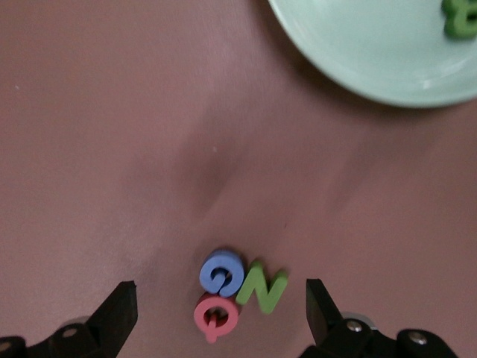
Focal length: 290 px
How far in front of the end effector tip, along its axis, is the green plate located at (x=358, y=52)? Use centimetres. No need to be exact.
The forward offset of the green plate located at (x=358, y=52) from the gripper's fingertips along the approach axis is 3 centimetres.
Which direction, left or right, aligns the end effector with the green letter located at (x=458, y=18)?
With the gripper as reference, the green letter located at (x=458, y=18) sits to the right.
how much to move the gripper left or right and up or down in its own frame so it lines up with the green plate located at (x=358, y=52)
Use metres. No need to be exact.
The in-plane displacement from the gripper axis to the green plate located at (x=358, y=52) amounts to 0.08 metres to the right and 0.14 metres up.
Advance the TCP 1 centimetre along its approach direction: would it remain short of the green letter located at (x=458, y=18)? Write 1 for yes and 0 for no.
1
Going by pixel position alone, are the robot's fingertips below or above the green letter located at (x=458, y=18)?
In the frame, the robot's fingertips are below the green letter located at (x=458, y=18).
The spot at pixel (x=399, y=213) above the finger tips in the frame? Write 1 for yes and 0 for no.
1.
